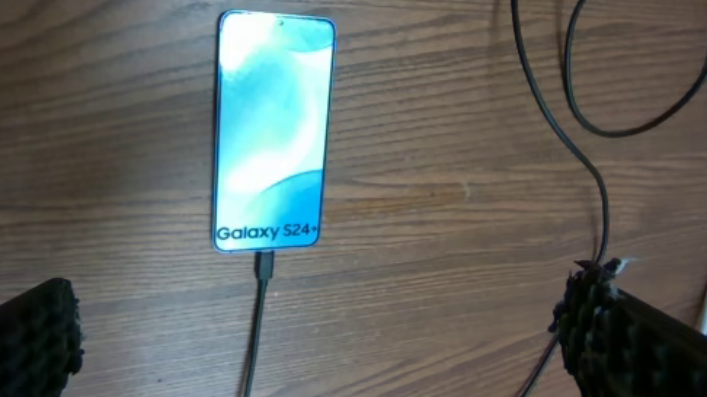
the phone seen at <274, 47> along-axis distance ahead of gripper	22.2 cm.
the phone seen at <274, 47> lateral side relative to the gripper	Left.
